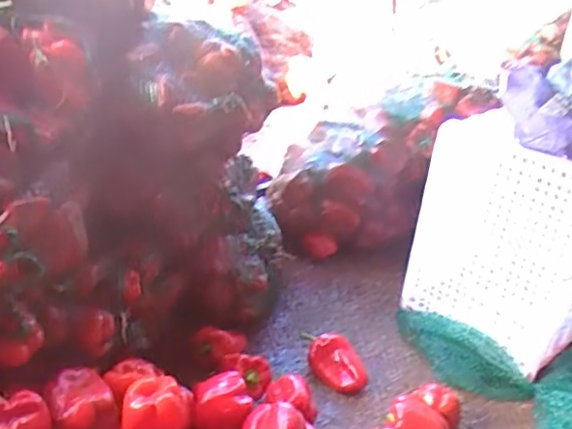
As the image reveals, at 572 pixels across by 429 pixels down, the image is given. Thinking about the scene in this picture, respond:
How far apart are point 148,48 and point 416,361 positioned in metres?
0.856

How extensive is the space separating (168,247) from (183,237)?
3.9cm

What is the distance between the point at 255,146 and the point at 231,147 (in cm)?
128.5

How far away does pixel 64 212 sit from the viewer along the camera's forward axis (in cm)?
93.1

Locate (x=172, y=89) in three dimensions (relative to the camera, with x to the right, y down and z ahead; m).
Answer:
(-0.213, -0.235, 1.161)

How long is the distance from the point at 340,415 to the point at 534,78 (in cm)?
77.0

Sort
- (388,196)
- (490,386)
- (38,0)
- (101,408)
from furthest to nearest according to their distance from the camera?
(388,196) → (490,386) → (38,0) → (101,408)

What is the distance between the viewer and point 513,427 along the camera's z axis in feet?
3.869

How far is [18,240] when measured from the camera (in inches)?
33.57

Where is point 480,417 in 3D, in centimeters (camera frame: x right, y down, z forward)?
(38.3, 40.0, 120.2)

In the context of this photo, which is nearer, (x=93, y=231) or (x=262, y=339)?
(x=93, y=231)

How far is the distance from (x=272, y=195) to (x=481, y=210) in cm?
60.2

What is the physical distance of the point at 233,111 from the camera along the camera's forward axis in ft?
4.052

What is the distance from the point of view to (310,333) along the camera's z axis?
1380 millimetres

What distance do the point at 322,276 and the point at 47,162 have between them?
0.871 meters

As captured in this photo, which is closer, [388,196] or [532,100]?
[532,100]

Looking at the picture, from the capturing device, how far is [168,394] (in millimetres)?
882

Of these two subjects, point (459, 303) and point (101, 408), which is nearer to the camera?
point (101, 408)

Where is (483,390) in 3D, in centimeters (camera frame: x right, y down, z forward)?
(41.4, 36.9, 127.8)

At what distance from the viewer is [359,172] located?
64.26 inches

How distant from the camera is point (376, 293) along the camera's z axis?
1.567 meters

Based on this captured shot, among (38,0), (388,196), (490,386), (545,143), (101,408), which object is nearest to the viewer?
(101,408)

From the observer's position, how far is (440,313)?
55.25 inches
